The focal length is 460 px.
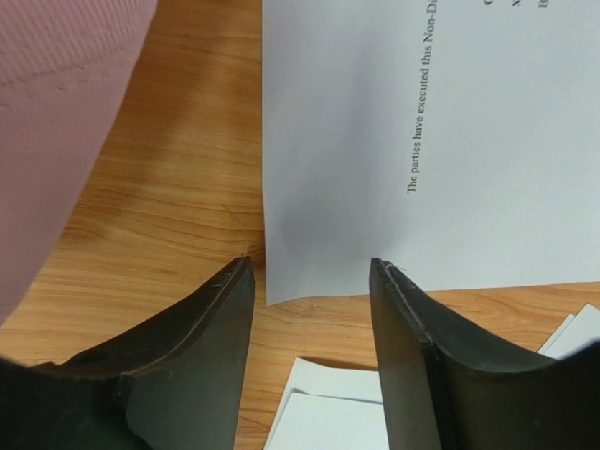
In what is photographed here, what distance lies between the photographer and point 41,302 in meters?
0.150

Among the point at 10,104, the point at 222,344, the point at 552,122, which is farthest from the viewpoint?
the point at 552,122

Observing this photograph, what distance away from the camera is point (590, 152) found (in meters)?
0.154

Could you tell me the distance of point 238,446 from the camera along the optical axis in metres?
0.184

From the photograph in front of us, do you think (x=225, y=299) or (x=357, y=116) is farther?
(x=357, y=116)

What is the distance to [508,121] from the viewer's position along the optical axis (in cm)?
14.6

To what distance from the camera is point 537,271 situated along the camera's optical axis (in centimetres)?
17.0

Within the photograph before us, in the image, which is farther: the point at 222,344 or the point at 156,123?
the point at 156,123

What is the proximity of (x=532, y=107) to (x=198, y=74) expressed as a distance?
0.104m

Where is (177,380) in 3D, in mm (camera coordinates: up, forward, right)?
(-23, 70, -18)

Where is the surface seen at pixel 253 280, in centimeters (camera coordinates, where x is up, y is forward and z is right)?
(-1.7, 14.6, -1.4)

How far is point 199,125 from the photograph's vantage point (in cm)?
13.4

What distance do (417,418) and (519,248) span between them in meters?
0.108

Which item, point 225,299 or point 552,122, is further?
point 552,122

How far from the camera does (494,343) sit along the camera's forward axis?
0.079m

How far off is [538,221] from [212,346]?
127 millimetres

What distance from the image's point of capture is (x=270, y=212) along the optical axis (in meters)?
0.148

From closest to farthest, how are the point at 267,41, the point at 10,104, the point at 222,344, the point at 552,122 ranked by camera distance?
the point at 10,104 → the point at 222,344 → the point at 267,41 → the point at 552,122

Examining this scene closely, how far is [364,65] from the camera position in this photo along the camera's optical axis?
134 millimetres

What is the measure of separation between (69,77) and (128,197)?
0.241 feet

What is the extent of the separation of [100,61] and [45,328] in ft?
0.369

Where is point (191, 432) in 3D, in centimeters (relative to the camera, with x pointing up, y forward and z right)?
(-3.5, 7.8, -1.8)

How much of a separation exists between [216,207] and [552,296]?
13.2 cm
